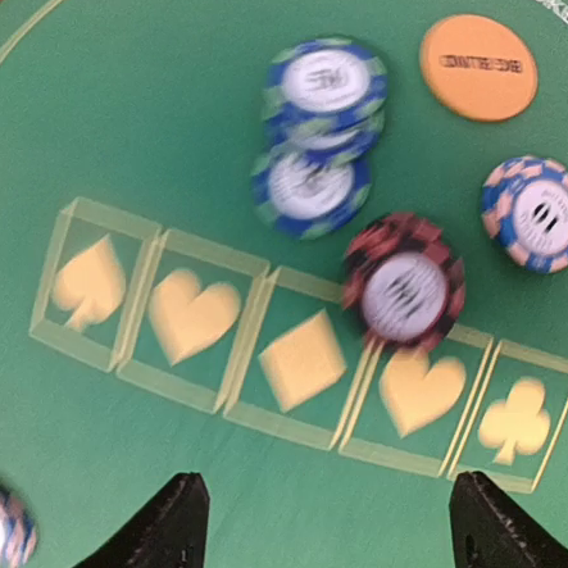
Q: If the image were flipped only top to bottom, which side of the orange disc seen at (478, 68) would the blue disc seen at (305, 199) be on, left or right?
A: left
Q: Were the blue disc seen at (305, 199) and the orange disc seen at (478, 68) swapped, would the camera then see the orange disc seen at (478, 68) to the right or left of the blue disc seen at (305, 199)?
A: left
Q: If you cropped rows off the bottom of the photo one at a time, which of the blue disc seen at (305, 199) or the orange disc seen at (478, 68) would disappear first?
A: the blue disc
